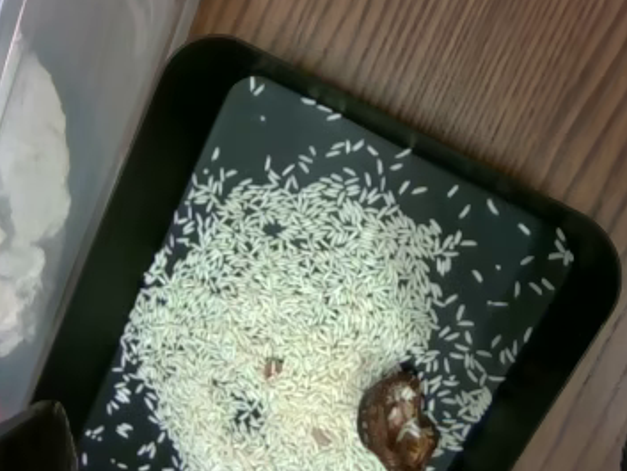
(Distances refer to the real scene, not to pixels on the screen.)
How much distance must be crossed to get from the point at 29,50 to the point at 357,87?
0.509ft

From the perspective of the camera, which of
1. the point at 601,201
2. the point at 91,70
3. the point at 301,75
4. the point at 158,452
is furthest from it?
the point at 158,452

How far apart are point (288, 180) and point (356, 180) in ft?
0.10

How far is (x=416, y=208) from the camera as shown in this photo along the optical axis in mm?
245

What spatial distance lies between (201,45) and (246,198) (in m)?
0.07

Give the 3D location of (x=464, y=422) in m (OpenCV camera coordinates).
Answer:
(0.067, 0.082, 0.252)

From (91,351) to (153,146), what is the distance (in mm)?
113

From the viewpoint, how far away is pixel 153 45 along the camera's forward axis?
0.27 metres

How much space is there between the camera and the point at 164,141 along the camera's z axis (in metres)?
0.25

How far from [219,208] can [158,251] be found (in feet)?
0.13

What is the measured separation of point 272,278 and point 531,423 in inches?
4.95

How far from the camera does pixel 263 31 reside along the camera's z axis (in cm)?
25.3

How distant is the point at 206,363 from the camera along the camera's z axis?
28.3cm

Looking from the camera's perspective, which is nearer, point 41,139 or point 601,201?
point 601,201

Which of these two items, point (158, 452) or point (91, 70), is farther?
point (158, 452)

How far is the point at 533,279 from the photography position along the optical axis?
0.24 metres

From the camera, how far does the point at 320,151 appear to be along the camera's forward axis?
25.3cm

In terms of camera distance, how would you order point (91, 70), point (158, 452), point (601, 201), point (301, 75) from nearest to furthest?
point (601, 201)
point (301, 75)
point (91, 70)
point (158, 452)

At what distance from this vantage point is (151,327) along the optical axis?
28.9cm

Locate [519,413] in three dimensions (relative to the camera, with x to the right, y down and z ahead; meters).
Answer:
(0.085, 0.073, 0.233)

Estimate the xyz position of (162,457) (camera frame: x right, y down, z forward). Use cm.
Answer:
(-7.6, 11.2, 29.8)

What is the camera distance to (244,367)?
27.7cm

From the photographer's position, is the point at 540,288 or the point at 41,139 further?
the point at 41,139
